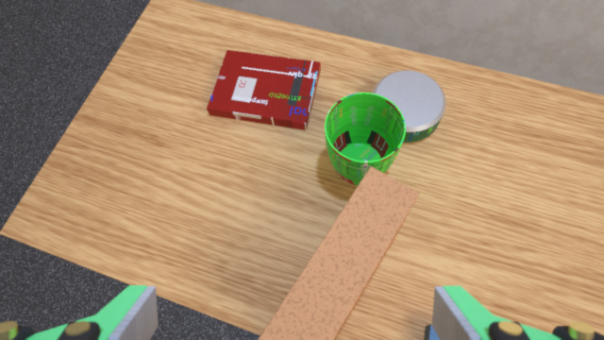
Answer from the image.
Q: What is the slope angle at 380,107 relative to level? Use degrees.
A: 88
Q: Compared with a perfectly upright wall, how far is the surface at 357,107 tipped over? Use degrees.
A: 3
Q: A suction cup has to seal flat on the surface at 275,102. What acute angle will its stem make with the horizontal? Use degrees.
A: 90
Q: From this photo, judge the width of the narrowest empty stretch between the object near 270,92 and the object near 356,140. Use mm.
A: 47
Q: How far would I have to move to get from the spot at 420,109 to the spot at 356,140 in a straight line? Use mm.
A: 81
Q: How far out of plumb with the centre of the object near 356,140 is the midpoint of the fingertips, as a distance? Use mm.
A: 197
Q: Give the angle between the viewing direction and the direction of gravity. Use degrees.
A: 24
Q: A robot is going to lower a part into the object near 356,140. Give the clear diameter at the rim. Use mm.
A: 75
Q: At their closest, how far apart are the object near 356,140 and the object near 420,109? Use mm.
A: 15
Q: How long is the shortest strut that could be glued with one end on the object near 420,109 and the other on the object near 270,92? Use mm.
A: 72
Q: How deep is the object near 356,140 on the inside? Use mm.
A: 86
